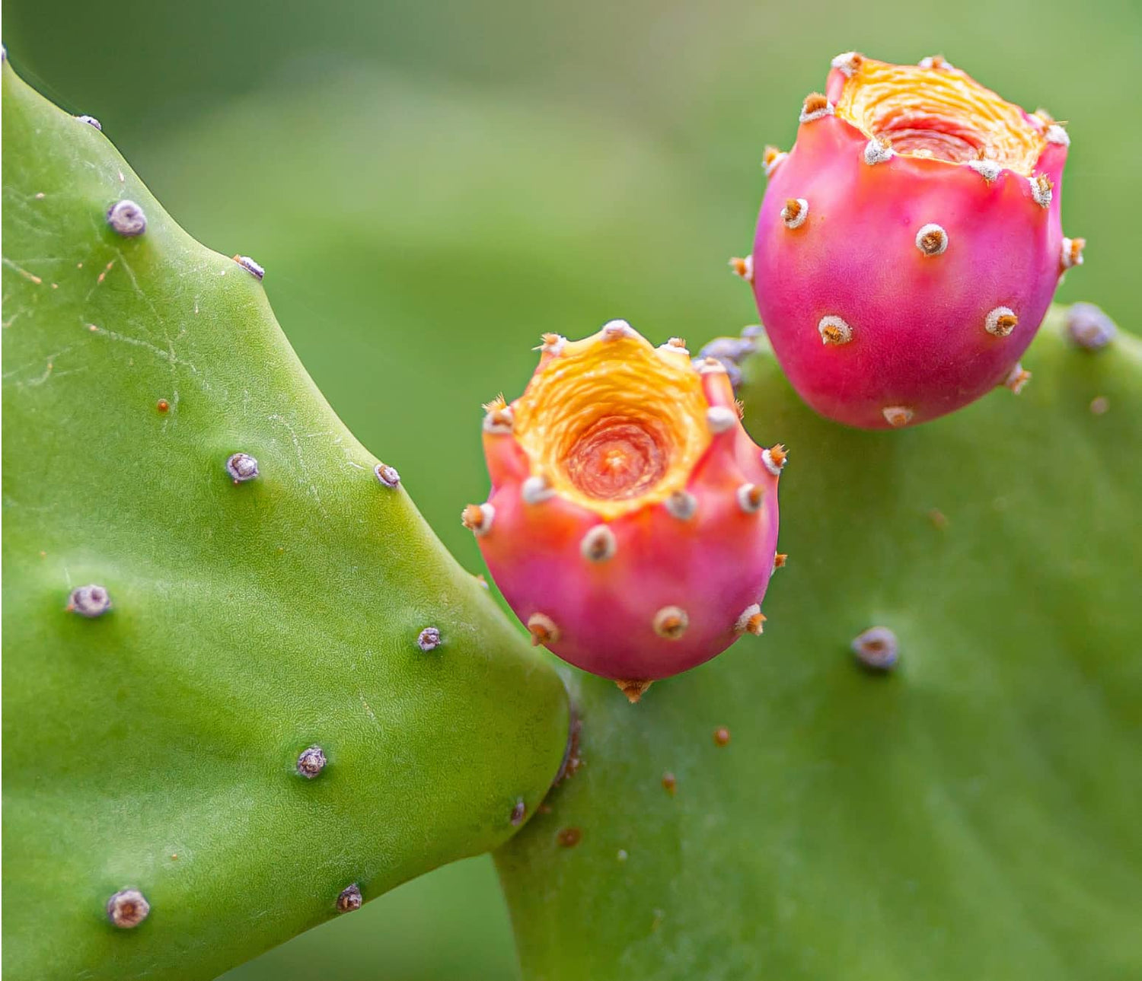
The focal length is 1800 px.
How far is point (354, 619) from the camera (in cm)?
26.3
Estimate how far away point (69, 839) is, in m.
0.239
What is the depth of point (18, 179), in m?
0.244
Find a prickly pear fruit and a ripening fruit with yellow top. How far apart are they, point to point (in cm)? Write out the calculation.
Prickly pear fruit: pixel (909, 241), depth ≈ 25.1 cm
Ripening fruit with yellow top: pixel (627, 506), depth ≈ 22.8 cm
Gap across the image ≈ 5.4 cm
Depth gap = 25.1 - 22.8 = 2.3 cm
Distance = √(gap across the image² + depth gap²) = √(5.4² + 2.3²) = 5.9 cm
